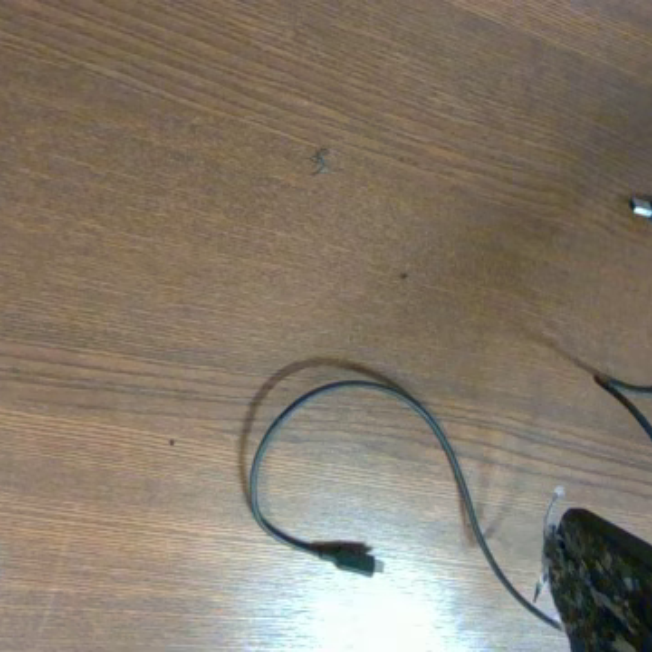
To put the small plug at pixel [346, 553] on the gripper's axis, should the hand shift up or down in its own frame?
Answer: down
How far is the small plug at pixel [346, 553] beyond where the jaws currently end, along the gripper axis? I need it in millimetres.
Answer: 195 mm
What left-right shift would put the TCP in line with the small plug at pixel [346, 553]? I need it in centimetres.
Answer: right 4.0 cm
